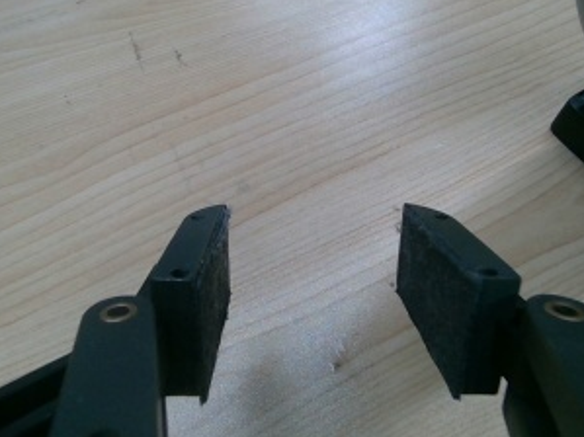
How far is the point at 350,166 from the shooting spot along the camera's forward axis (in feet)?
0.59

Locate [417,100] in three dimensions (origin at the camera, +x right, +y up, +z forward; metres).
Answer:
(0.058, 0.055, 0.200)

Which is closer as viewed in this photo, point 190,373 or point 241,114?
point 190,373

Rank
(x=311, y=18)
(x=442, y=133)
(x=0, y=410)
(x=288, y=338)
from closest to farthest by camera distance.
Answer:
(x=0, y=410)
(x=288, y=338)
(x=442, y=133)
(x=311, y=18)

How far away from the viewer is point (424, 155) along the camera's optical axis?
18.2cm

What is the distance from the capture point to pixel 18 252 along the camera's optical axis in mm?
167

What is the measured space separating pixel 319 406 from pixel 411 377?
3.0 cm

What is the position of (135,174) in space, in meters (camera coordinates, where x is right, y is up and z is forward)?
(-0.070, 0.020, 0.185)

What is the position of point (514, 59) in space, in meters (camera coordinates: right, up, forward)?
(0.109, 0.079, 0.212)

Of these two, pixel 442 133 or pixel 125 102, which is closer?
pixel 442 133

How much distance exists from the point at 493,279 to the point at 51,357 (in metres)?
0.14

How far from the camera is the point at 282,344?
14.2 centimetres

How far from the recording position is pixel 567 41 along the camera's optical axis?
0.22 metres

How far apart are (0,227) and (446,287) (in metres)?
0.18

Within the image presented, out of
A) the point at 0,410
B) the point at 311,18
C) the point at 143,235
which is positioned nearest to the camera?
the point at 0,410

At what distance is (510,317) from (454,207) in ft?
0.33

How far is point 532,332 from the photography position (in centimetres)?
6.5

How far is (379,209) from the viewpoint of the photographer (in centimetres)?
16.9

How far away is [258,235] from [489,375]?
103mm

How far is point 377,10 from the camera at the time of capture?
240 mm

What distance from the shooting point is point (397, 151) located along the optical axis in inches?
7.26

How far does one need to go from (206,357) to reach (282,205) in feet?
0.32

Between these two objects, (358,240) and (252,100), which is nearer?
(358,240)
